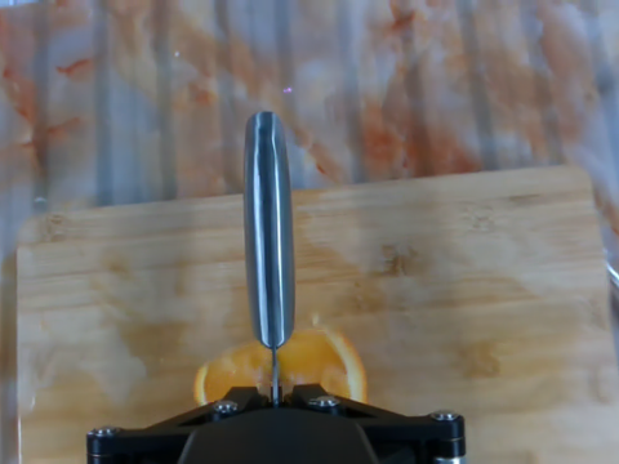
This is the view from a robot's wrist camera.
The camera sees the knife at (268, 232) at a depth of 16 cm.
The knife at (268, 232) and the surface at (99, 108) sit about 25 cm from each other.
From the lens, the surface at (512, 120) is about 37 cm away.
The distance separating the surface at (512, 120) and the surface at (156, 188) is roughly 22 cm.
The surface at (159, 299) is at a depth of 33 cm.
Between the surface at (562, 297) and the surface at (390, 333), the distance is 10 cm.
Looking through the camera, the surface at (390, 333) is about 32 cm away.
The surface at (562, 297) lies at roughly 33 cm from the camera.
